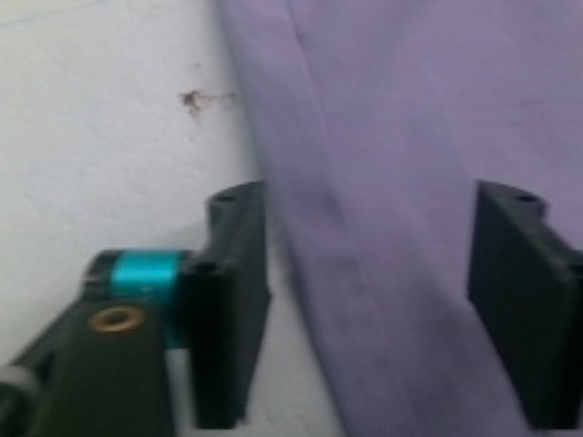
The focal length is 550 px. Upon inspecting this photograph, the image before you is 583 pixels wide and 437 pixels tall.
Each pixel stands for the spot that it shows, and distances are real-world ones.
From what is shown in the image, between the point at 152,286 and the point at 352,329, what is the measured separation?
4.1 centimetres

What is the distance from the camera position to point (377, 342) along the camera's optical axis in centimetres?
9.3

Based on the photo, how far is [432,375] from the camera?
0.293ft

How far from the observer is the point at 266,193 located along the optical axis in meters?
0.11

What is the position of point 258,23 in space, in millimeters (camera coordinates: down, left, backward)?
(-52, 9, -148)

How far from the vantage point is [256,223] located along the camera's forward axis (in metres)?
0.09

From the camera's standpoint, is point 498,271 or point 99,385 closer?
point 99,385

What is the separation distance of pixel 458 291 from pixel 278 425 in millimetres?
40

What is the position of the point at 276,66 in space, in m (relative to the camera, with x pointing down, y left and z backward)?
(-0.039, 0.004, -0.140)

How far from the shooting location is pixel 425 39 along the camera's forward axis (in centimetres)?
14.9

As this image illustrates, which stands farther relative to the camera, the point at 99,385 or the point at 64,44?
the point at 64,44

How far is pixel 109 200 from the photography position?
116 millimetres

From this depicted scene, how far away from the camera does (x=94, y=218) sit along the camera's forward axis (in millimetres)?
114

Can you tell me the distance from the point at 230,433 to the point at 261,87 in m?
0.08

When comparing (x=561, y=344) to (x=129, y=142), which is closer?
(x=561, y=344)

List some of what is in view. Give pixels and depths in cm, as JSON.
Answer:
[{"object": "shorts", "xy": [571, 71], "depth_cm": 15.2}]

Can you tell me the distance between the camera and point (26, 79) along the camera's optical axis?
12.9cm

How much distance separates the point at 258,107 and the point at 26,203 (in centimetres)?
5.5
